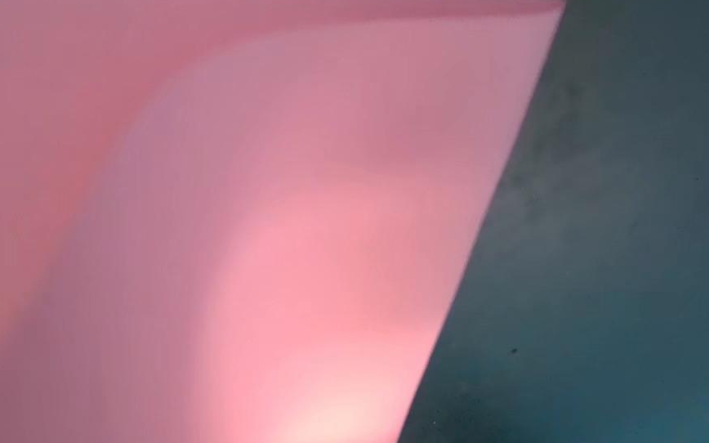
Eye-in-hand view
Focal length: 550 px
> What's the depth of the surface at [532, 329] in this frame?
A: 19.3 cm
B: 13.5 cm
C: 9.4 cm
B
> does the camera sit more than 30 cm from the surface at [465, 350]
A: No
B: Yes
A
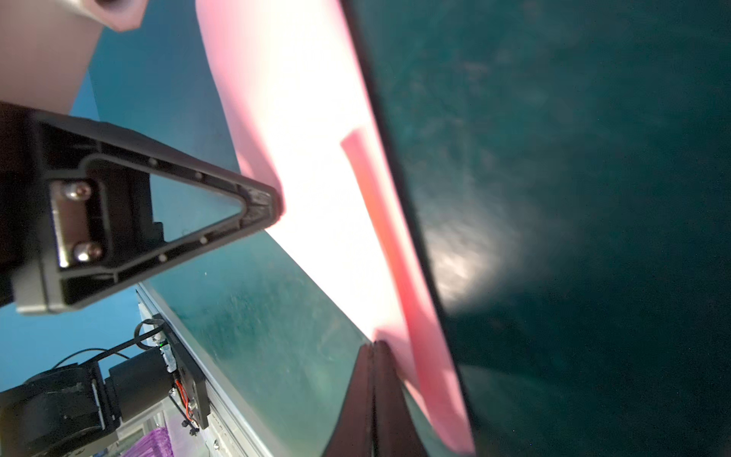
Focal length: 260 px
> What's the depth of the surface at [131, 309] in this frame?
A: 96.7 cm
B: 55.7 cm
B
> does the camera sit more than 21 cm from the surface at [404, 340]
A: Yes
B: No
B
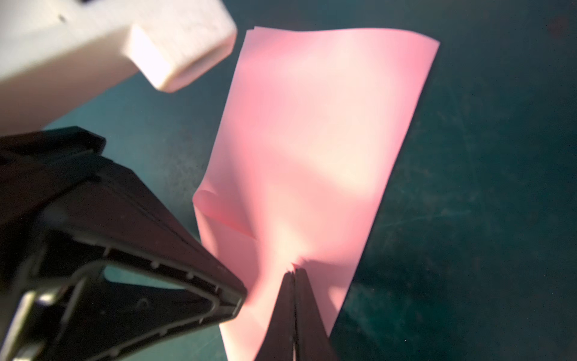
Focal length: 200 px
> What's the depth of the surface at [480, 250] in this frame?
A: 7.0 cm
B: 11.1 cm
A
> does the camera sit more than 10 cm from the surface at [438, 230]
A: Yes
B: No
B
